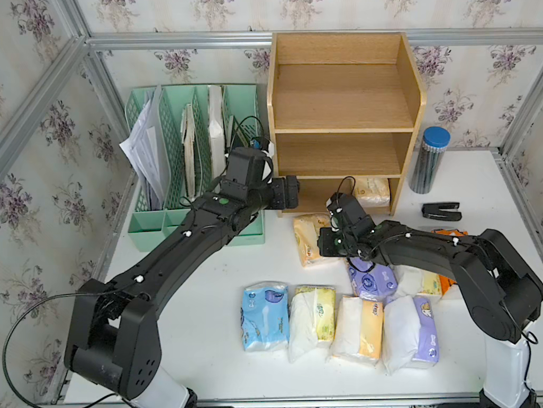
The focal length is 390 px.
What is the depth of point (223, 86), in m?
1.01
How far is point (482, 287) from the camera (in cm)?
51.2
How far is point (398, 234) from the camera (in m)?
0.68
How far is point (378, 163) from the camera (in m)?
0.97
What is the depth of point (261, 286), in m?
0.90
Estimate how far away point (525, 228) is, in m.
1.06
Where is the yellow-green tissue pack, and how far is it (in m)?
(310, 306), 0.848 m
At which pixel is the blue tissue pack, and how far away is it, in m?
(263, 300), 0.861 m
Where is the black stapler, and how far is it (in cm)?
(441, 210), 106.4 cm
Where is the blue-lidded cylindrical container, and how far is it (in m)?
(435, 140), 0.990 m
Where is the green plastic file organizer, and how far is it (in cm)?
(182, 138), 96.1 cm
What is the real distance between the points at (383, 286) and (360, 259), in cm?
19.5
